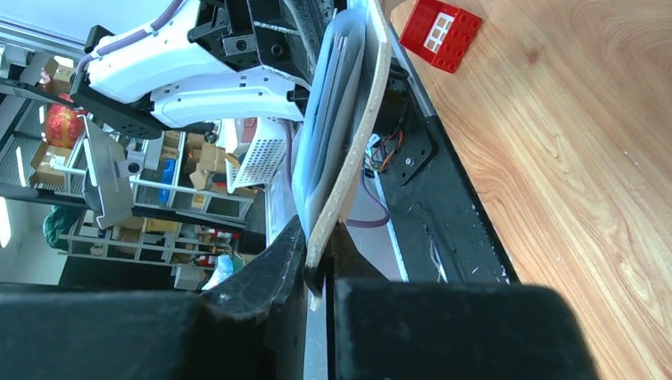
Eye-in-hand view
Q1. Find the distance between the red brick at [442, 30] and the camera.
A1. about 41.3 cm

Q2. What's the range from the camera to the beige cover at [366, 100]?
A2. about 11.3 cm

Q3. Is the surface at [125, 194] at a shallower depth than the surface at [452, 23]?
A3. no

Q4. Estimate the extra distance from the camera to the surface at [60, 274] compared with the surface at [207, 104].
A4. about 381.8 cm

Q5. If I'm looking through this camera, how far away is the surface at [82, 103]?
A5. about 43.6 cm

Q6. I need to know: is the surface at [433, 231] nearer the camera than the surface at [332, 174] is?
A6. no

